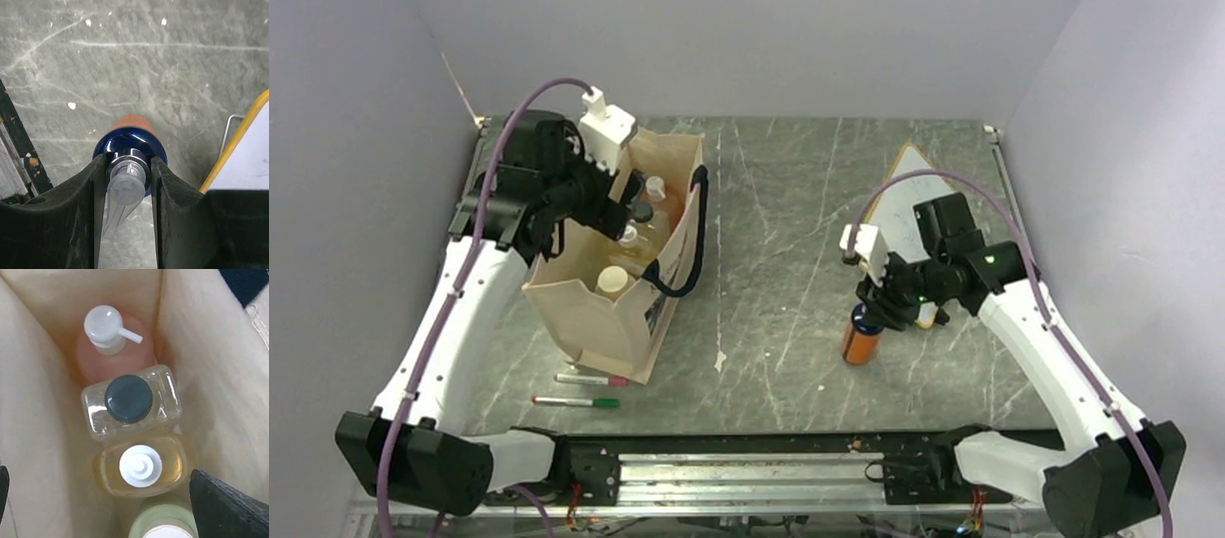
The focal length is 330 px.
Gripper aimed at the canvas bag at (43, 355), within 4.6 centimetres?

No

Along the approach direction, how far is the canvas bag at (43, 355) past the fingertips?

Around 13.9 centimetres

